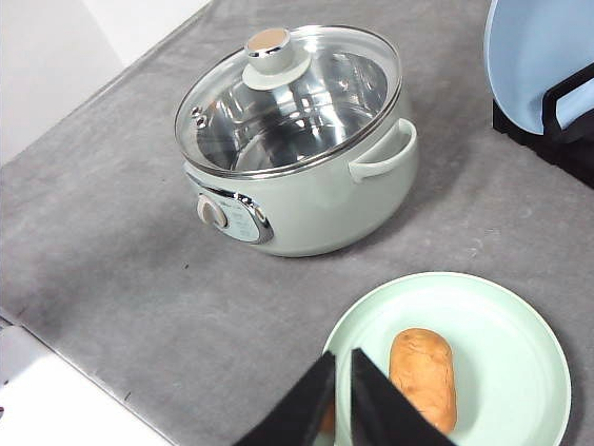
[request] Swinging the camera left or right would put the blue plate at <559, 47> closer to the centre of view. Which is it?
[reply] right
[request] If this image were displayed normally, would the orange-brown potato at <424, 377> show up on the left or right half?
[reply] right
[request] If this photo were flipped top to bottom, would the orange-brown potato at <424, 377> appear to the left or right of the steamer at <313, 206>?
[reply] right
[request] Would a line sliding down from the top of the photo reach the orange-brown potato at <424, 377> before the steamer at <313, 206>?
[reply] no
